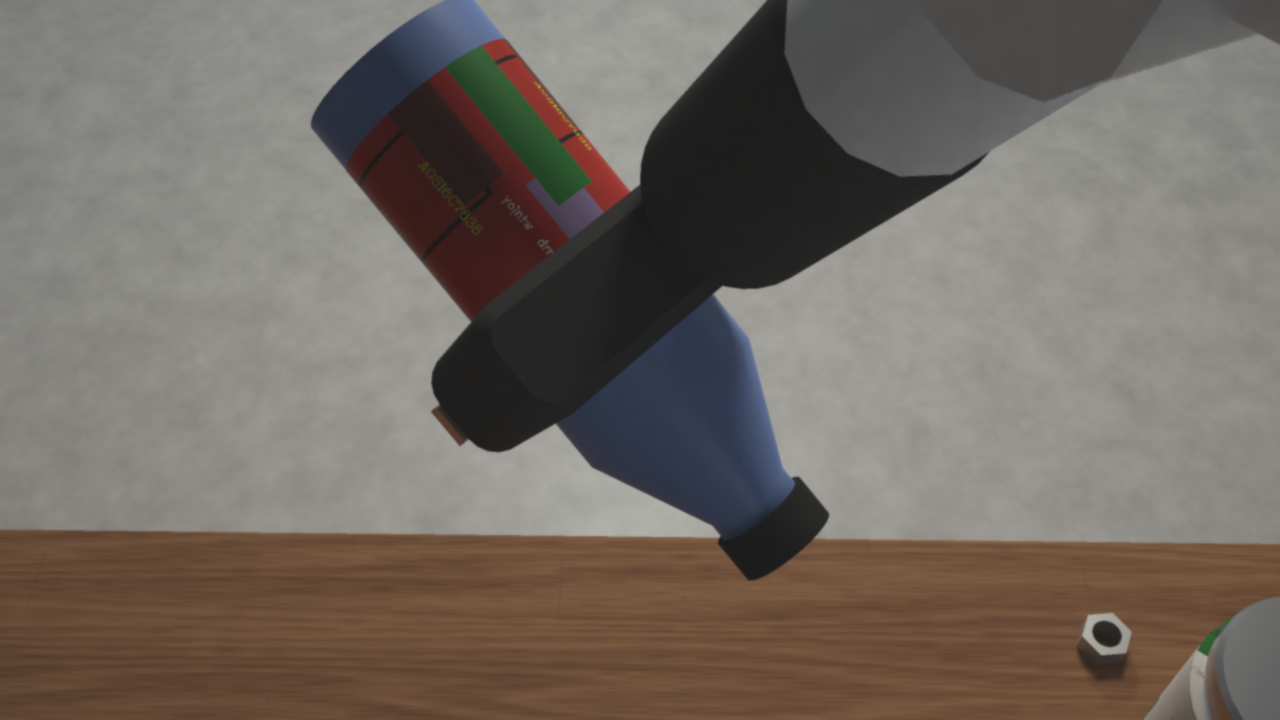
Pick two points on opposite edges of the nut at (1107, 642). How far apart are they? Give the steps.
True size ≈ 2.2 cm
Edges: (1085, 620), (1122, 657)
Size in the image = √((1122 - 1085)² + (657 - 620)²) = 52 px
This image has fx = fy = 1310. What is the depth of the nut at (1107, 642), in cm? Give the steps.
Distance from the camera = focal length × true size / size in the image = 1310 × 2.2 / 52 = 55.4 cm
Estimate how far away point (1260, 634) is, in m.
0.469
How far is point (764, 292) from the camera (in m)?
1.843
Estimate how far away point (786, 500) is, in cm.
35.9
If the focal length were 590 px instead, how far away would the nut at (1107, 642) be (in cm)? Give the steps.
Distance from the camera = focal length × true size / size in the image = 590 × 2.2 / 52 = 25.0 cm
